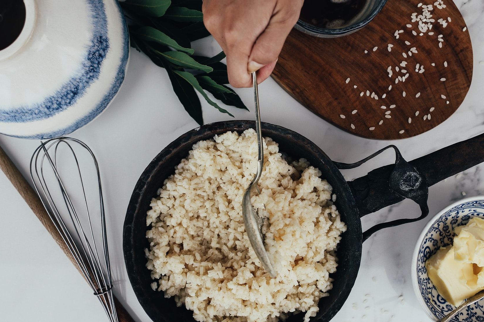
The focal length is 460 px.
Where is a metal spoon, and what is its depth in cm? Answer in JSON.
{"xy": [247, 207], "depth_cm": 40.7}
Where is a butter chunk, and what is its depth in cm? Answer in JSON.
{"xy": [452, 276], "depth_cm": 50.6}
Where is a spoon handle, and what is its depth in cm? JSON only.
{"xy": [258, 129], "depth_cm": 41.4}
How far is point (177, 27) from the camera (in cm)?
50.8
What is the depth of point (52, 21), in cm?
38.0
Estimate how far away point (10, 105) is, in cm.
39.5
